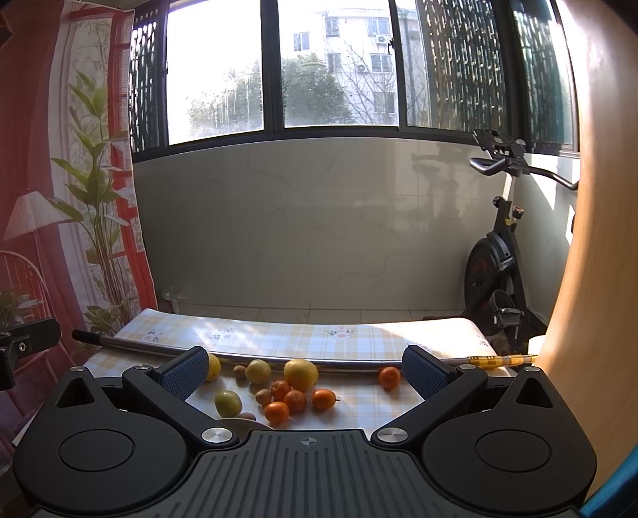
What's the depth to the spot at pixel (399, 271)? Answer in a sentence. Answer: I'd say 1621 millimetres.
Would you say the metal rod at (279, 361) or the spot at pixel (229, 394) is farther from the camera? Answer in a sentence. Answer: The more distant is the metal rod at (279, 361).
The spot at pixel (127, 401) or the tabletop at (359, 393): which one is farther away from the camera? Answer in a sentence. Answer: The tabletop at (359, 393) is the more distant one.
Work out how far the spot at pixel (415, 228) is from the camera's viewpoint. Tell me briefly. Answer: Approximately 1525 millimetres.
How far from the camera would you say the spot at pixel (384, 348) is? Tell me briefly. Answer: 615 millimetres or so.
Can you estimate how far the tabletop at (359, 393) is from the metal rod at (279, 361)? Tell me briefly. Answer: Roughly 163 millimetres in a straight line.
